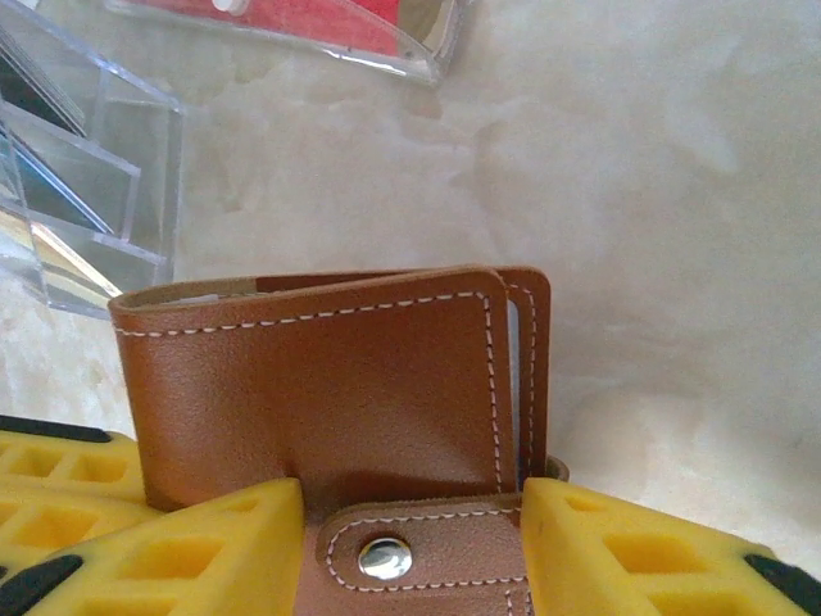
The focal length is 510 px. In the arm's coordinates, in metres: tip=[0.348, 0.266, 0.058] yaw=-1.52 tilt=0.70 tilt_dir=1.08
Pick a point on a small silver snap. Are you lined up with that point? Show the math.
Small silver snap: pixel (385, 557)
Going straight down, the gripper lands at: (414, 504)
Offset right in the picture ≈ -0.001 m
Offset up in the picture ≈ -0.009 m
Picture right, in the arm's axes = (cos(yaw), sin(yaw)) = (cos(-1.52), sin(-1.52)) = (0.051, -0.999)
Picture up, in the arm's axes = (-sin(yaw), cos(yaw)) = (0.999, 0.051)
Move = offset right * picture right + offset up * picture up = -0.001 * (0.051, -0.999) + (-0.009) * (0.999, 0.051) = (-0.009, 0.001) m
New position = tip + move = (0.348, 0.266) + (-0.009, 0.001) = (0.339, 0.267) m
Distance to move = sqrt((-0.009)^2 + 0.001^2) = 0.009 m
Lined up (within 0.02 m)? 0.009 < 0.02, so yes
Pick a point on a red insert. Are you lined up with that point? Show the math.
Red insert: pixel (321, 32)
Going straight down, the gripper lands at: (414, 504)
Offset right in the picture ≈ -0.057 m
Offset up in the picture ≈ 0.108 m
Picture right, in the arm's axes = (cos(yaw), sin(yaw)) = (cos(-1.52), sin(-1.52)) = (0.051, -0.999)
Picture up, in the arm's axes = (-sin(yaw), cos(yaw)) = (0.999, 0.051)
Move = offset right * picture right + offset up * picture up = -0.057 * (0.051, -0.999) + 0.108 * (0.999, 0.051) = (0.105, 0.062) m
New position = tip + move = (0.348, 0.266) + (0.105, 0.062) = (0.453, 0.328) m
Distance to move = sqrt(0.105^2 + 0.062^2) = 0.122 m
Lined up (within 0.02 m)? 0.122 >= 0.02, so no
